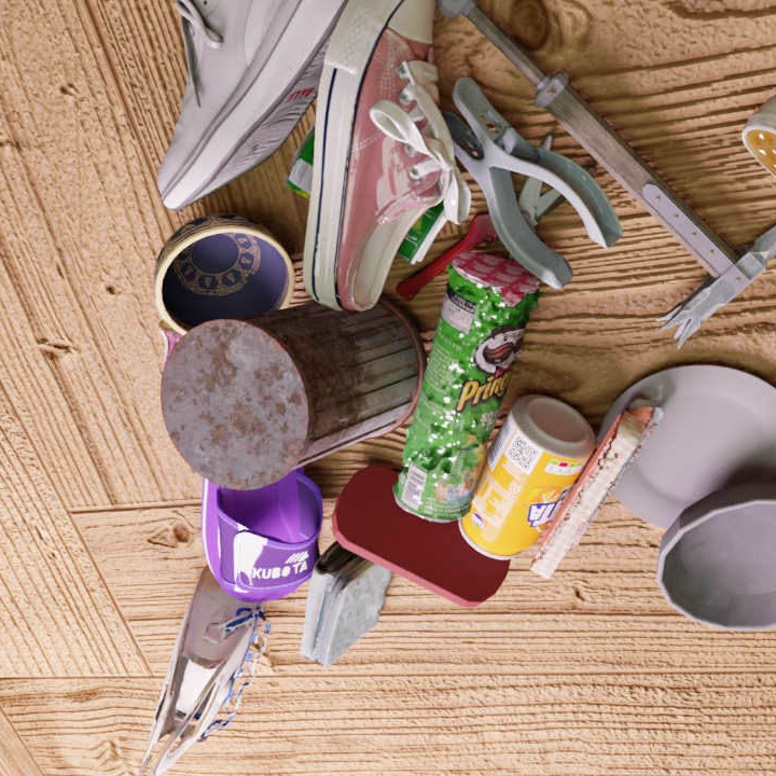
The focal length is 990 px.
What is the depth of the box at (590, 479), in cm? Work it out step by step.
Edges: (650, 399), (535, 573)
Physical size parallel to the image plane ≈ 18.0 cm
Size in pixels = √((650 - 535)² + (573 - 399)²) = 209 px
Distance = focal length × physical size / size in pixels = 990 × 18.0 / 209 = 85.3 cm
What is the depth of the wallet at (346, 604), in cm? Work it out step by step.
Edges: (359, 556), (321, 664)
Physical size parallel to the image plane ≈ 11.4 cm
Size in pixels = √((359 - 321)² + (664 - 556)²) = 114 px
Distance = focal length × physical size / size in pixels = 990 × 11.4 / 114 = 99.0 cm
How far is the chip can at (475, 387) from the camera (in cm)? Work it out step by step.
Edges: (499, 255), (431, 521)
Physical size parallel to the image plane ≈ 22.4 cm
Size in pixels = √((499 - 431)² + (521 - 255)²) = 275 px
Distance = focal length × physical size / size in pixels = 990 × 22.4 / 275 = 80.6 cm
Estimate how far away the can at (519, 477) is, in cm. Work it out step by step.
Edges: (564, 402), (486, 556)
Physical size parallel to the image plane ≈ 15.3 cm
Size in pixels = √((564 - 486)² + (556 - 402)²) = 173 px
Distance = focal length × physical size / size in pixels = 990 × 15.3 / 173 = 87.6 cm
